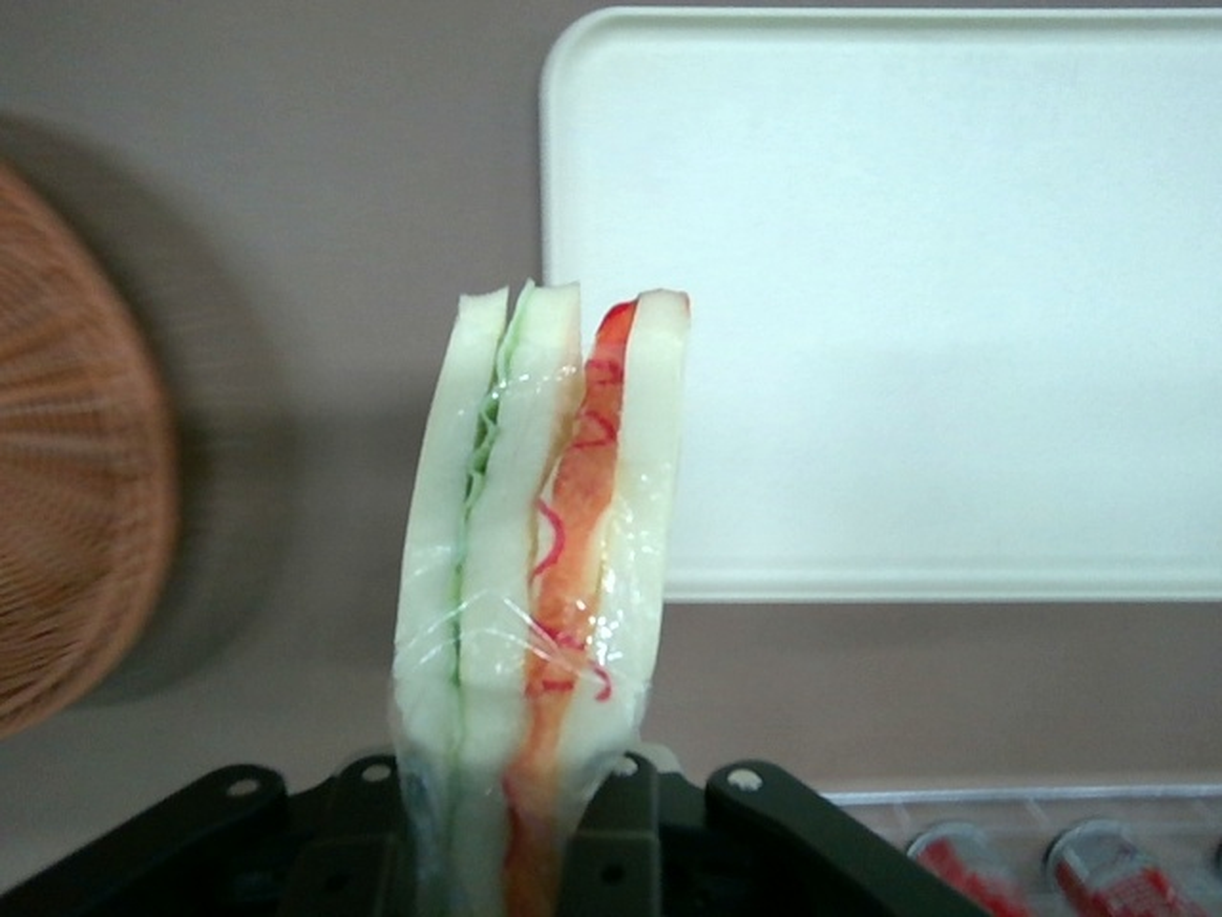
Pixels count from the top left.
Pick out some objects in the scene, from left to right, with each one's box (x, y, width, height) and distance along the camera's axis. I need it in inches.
1. brown wicker basket: [0, 164, 178, 572], 14.0 in
2. white tray: [542, 8, 680, 592], 13.5 in
3. red silver can: [907, 821, 128, 96], 15.9 in
4. red silver can: [1046, 820, 161, 97], 15.9 in

